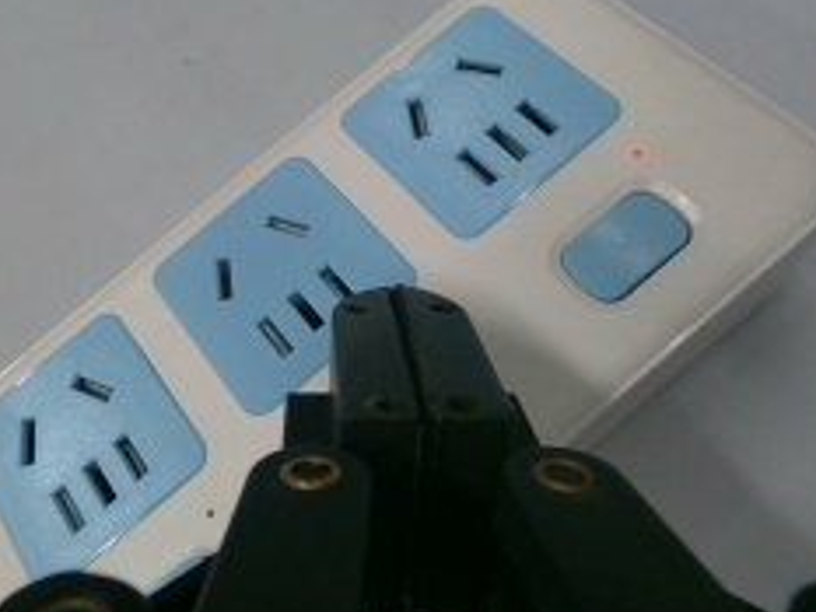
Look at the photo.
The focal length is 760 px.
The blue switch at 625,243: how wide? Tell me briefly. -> Probably around 11 millimeters.
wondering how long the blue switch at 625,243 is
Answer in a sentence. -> My estimate is 18 millimeters.
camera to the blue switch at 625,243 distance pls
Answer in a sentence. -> I'd estimate 111 millimeters.
